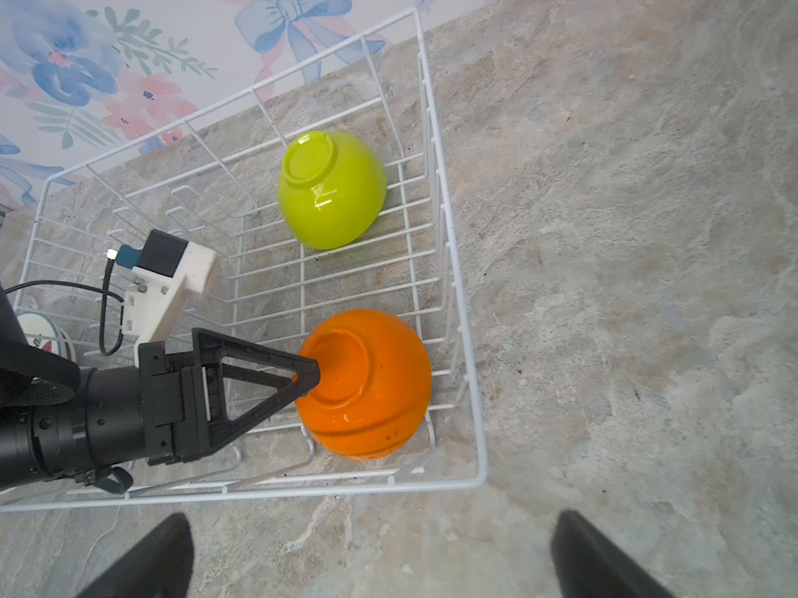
The correct sideways move for the gripper to avoid the lime-green bowl at column 332, row 182 is to the right.
With the orange bowl at column 362, row 412 as reference, camera depth of the dish rack at column 279, row 285: farther.
Toward the lime-green bowl at column 332, row 182, the orange bowl at column 362, row 412 must move in the image in this vertical direction: up.
The gripper backs away from the dish rack at column 279, row 285 by moving to the right.
